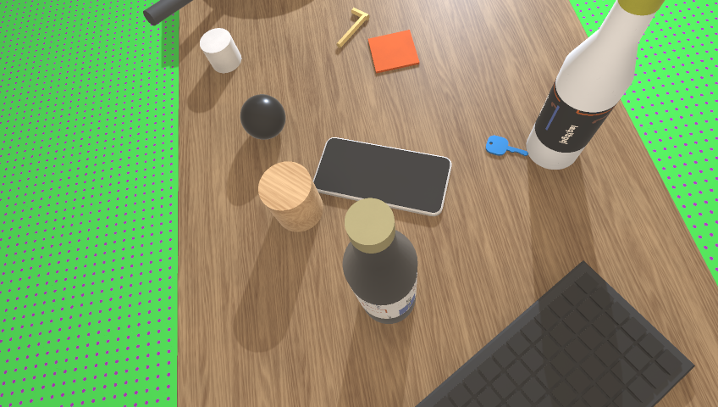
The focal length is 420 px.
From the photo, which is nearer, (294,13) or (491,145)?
(491,145)

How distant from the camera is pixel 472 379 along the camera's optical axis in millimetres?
407

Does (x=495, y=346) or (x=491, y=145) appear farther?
(x=491, y=145)

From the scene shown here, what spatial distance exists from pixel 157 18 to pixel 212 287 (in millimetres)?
377

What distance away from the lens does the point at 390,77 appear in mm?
579

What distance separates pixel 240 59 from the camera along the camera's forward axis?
2.025 ft

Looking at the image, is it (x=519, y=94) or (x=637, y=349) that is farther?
(x=519, y=94)

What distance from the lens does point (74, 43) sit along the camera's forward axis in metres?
1.989

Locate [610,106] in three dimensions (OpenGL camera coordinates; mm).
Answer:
(231, 89, -390)

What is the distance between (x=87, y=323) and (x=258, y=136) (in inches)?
51.47

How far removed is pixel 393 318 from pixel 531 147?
25.8 centimetres

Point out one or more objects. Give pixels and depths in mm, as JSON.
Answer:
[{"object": "bottle", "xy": [379, 262], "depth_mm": 283}, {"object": "hex key", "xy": [354, 27], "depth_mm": 611}, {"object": "cylinder", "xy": [291, 196], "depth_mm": 449}, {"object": "tile", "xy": [393, 51], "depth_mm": 592}]

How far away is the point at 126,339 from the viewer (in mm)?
1409

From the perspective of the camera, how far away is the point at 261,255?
0.499m

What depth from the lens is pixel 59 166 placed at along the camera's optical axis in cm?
171.9

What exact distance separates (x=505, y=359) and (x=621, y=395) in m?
0.105

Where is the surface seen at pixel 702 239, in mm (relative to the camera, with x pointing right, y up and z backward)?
(1072, -112, -1327)

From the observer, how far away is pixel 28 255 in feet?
5.165
